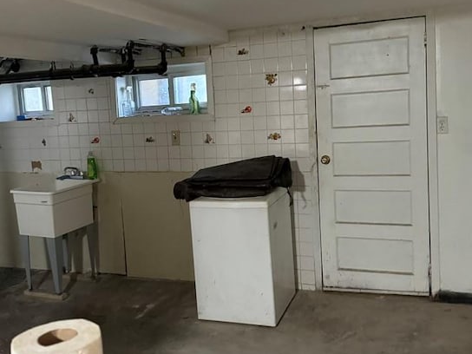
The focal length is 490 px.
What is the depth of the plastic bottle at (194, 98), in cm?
399.0
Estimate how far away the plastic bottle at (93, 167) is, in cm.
423.0
